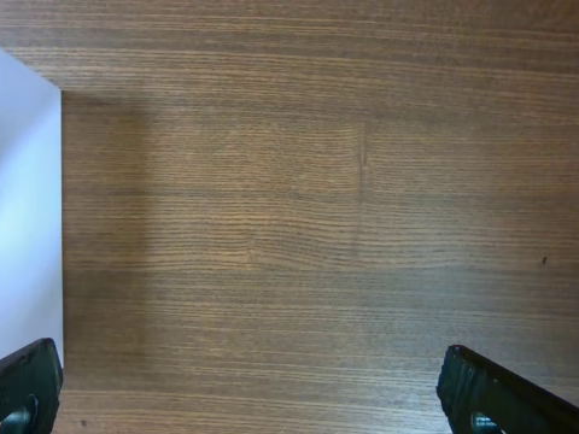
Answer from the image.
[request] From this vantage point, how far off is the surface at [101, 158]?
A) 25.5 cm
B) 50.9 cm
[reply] A
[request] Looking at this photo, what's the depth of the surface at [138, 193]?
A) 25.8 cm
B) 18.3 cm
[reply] A
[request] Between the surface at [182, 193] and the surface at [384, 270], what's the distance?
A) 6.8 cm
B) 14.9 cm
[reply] B
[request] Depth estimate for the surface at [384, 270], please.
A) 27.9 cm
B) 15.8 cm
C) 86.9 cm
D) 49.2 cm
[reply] A
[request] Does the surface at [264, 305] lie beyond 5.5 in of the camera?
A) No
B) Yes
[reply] B
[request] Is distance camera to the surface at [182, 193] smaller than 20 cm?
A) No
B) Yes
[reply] A
